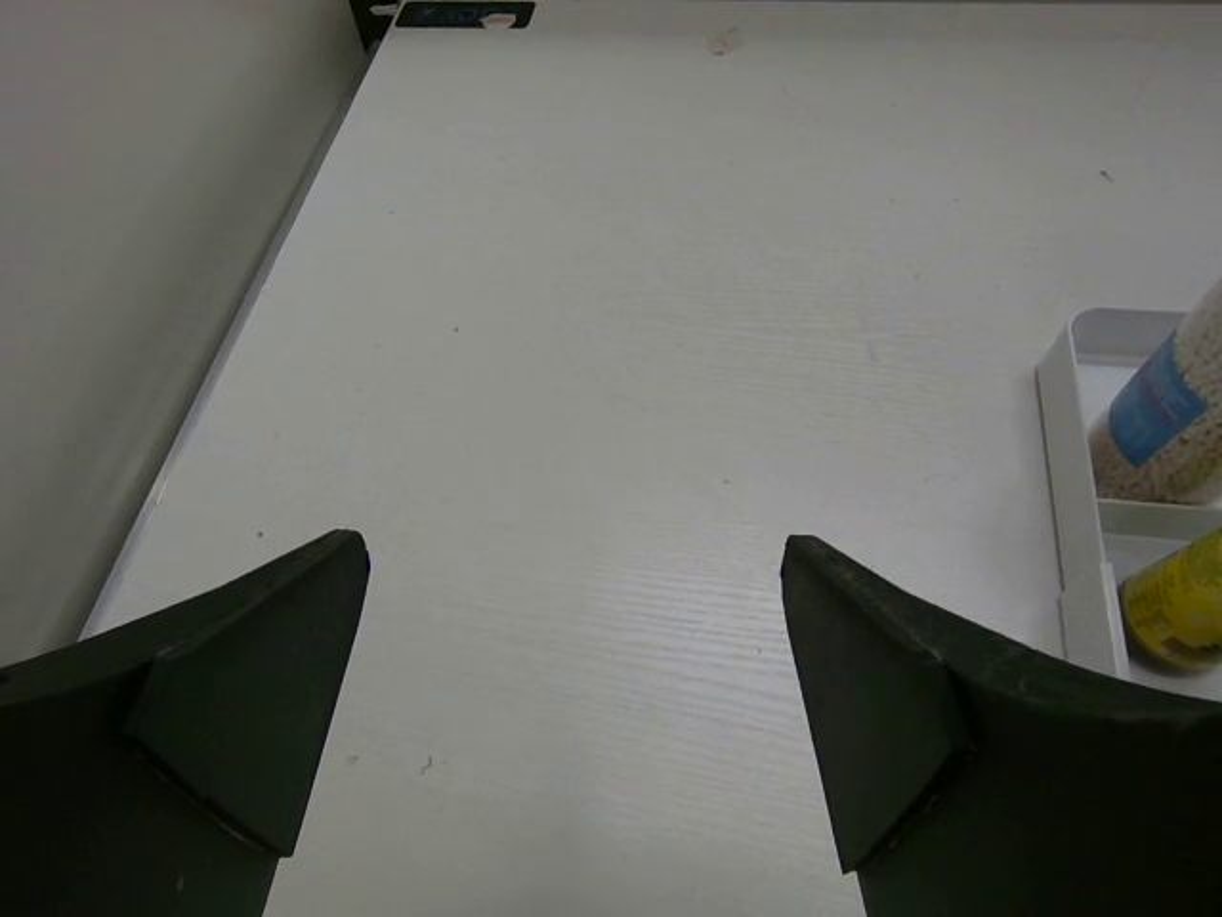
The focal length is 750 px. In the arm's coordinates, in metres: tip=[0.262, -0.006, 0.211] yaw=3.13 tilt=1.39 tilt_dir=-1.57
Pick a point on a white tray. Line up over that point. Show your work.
White tray: at (1131, 535)
Where the gripper would land: (622, 730)
Error right in the picture ≈ 0.234 m
Error up in the picture ≈ 0.079 m
Picture right, in the arm's axes = (cos(yaw), sin(yaw)) = (cos(3.13), sin(3.13)) = (-1.000, 0.012)
Picture up, in the arm's axes = (-sin(yaw), cos(yaw)) = (-0.012, -1.000)
Move = error right · picture right + error up · picture up = 0.234 · (-1.000, 0.012) + 0.079 · (-0.012, -1.000) = (-0.235, -0.076) m
Goal = tip + move = (0.262, -0.006) + (-0.235, -0.076) = (0.027, -0.082) m
Distance to move = √((-0.235)² + (-0.076)²) = 0.247 m
Lined up before moving (within 0.02 m)? 0.247 ≥ 0.02, so no
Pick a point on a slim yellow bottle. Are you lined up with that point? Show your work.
Slim yellow bottle: at (1169, 600)
Where the gripper would land: (622, 730)
Error right in the picture ≈ 0.212 m
Error up in the picture ≈ 0.034 m
Picture right, in the arm's axes = (cos(yaw), sin(yaw)) = (cos(3.13), sin(3.13)) = (-1.000, 0.012)
Picture up, in the arm's axes = (-sin(yaw), cos(yaw)) = (-0.012, -1.000)
Move = error right · picture right + error up · picture up = 0.212 · (-1.000, 0.012) + 0.034 · (-0.012, -1.000) = (-0.212, -0.031) m
Goal = tip + move = (0.262, -0.006) + (-0.212, -0.031) = (0.050, -0.037) m
Distance to move = √((-0.212)² + (-0.031)²) = 0.214 m
Lined up (within 0.02 m)? 0.214 ≥ 0.02, so no
